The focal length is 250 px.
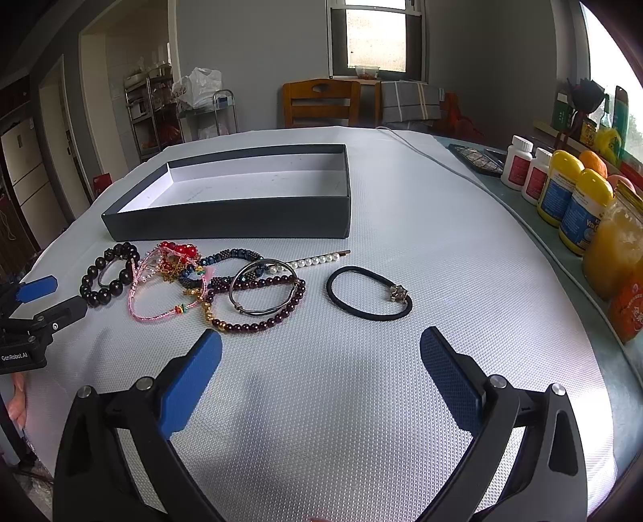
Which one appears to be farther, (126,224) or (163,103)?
(163,103)

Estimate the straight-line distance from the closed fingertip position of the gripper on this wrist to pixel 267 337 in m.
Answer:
0.039

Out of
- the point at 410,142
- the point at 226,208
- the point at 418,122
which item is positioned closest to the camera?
the point at 226,208

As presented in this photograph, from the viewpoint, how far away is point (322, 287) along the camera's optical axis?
0.583ft

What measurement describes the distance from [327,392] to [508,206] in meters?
0.346

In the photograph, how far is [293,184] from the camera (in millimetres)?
305

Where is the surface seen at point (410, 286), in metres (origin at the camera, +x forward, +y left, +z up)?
(0.176, -0.069, -0.017)

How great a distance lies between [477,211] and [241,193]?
29.9 cm

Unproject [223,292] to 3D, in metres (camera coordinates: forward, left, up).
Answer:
(0.176, 0.072, -0.022)

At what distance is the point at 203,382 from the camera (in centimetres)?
8.4

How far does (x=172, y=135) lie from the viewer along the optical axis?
195.5 centimetres

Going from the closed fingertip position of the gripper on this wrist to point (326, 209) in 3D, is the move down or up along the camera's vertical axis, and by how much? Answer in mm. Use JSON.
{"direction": "up", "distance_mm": 81}

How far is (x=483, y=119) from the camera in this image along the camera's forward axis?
2.938ft

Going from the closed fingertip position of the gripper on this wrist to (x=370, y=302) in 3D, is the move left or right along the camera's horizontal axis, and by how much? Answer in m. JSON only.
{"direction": "right", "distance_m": 0.034}

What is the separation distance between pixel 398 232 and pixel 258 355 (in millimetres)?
166

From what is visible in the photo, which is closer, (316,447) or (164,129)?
(316,447)

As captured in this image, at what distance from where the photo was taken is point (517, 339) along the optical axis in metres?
0.130

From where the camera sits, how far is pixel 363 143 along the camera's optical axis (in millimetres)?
460

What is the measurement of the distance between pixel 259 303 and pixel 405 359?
0.343 feet

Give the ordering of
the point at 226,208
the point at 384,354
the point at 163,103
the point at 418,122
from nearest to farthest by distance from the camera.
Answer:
1. the point at 384,354
2. the point at 226,208
3. the point at 418,122
4. the point at 163,103

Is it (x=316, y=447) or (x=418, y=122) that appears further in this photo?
(x=418, y=122)

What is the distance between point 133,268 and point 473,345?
0.924 feet

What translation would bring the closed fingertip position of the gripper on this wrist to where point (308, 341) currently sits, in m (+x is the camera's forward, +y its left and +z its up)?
(0.016, 0.007, -0.011)

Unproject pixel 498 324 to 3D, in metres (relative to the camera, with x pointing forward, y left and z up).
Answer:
(0.142, -0.132, -0.045)

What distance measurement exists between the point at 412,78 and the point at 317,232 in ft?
4.689

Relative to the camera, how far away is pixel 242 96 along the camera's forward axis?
1.117 meters

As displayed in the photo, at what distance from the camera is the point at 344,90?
1.017m
